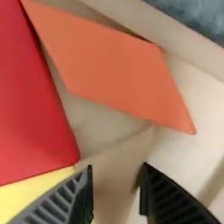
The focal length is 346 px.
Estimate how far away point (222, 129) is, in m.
0.113
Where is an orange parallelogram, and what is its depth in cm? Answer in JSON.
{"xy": [106, 64], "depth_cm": 10.4}
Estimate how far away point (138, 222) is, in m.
0.130
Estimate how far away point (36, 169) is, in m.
0.117
